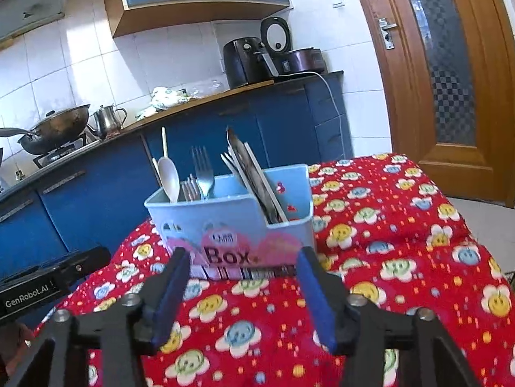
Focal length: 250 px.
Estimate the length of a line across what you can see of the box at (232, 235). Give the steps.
True size: about 12.7 cm
Edge pixels: (224, 175), (239, 279)
Size in pixels = sqrt((239 - 224)^2 + (279 - 175)^2) = 105 px
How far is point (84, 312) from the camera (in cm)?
27.6
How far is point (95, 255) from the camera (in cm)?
17.4
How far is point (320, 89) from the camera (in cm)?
125.7
